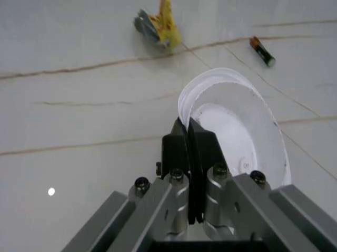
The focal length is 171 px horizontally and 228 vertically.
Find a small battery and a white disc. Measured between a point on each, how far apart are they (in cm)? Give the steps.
Small battery: pixel (262, 51), depth ≈ 22.2 cm
White disc: pixel (237, 131), depth ≈ 15.9 cm
Offset in the image plane ≈ 9.8 cm
Depth offset = 22.2 - 15.9 = 6.3 cm
Straight-line distance = √(offset in the image plane² + depth offset²) = √(9.8² + 6.3²) = 11.7 cm
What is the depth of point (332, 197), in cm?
13.2
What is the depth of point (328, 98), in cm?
18.6
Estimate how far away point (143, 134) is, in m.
0.169
